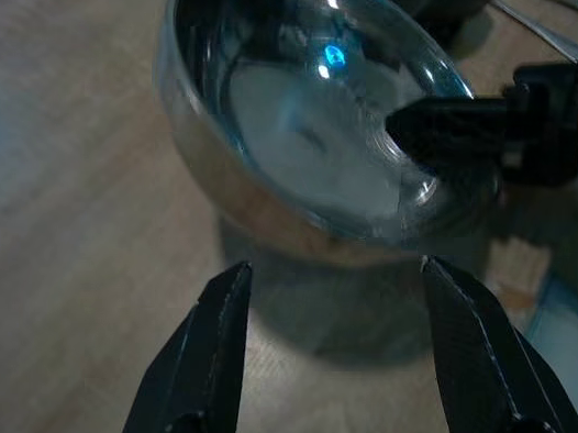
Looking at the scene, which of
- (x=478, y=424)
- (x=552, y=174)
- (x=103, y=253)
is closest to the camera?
(x=478, y=424)

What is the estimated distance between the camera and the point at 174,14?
160 millimetres

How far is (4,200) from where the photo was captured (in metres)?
0.264

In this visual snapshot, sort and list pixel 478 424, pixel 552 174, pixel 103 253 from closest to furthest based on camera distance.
1. pixel 478 424
2. pixel 552 174
3. pixel 103 253

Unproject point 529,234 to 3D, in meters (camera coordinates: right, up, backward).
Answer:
(0.145, -0.011, -0.264)

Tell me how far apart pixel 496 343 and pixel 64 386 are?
0.689 feet

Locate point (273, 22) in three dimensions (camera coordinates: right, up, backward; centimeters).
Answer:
(-0.7, 9.0, -20.8)

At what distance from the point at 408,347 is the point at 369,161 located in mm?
97

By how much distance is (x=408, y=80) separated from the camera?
0.811ft

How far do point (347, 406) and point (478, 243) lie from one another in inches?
4.84

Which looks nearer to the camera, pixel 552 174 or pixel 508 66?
pixel 552 174

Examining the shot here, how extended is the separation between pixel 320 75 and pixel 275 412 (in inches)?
6.57

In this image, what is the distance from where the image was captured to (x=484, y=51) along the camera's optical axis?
1.125ft

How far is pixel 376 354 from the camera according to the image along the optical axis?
0.223 meters

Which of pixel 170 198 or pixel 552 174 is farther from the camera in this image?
pixel 170 198

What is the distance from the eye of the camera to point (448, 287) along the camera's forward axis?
3.55 inches

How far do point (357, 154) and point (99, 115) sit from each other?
7.15 inches

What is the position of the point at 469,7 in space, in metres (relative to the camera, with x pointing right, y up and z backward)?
(0.128, 0.148, -0.310)

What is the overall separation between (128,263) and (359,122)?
145mm

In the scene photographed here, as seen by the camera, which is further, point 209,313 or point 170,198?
point 170,198

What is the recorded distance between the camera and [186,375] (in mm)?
70

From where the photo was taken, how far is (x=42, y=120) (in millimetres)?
294

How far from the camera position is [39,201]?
0.868 feet
